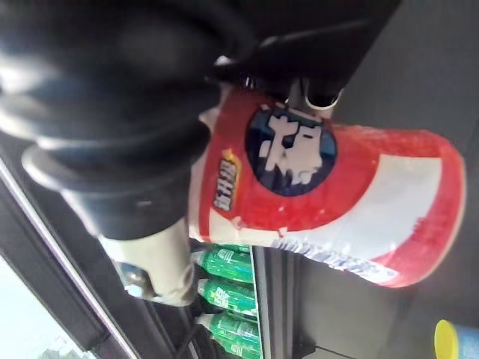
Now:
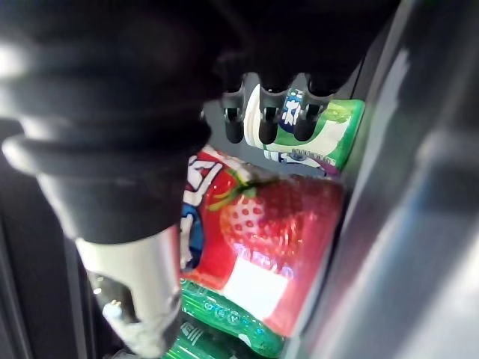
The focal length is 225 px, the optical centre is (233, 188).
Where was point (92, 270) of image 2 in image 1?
on the gripper
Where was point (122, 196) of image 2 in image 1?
on the gripper
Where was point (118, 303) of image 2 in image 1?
moved
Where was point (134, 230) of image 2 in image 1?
on the gripper
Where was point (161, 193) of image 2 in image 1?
on the gripper
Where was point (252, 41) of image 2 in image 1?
on the gripper
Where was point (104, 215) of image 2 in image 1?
on the gripper
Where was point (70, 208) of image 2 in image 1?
on the gripper
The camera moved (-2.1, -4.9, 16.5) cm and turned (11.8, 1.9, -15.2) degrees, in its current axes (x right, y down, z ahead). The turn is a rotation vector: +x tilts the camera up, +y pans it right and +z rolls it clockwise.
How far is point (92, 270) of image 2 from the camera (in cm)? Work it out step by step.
In image 1: it moves with the camera, so can't triangulate
Depth ≈ 7.5 cm
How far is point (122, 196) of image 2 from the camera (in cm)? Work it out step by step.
In image 1: it moves with the camera, so can't triangulate
Depth ≈ 6.1 cm
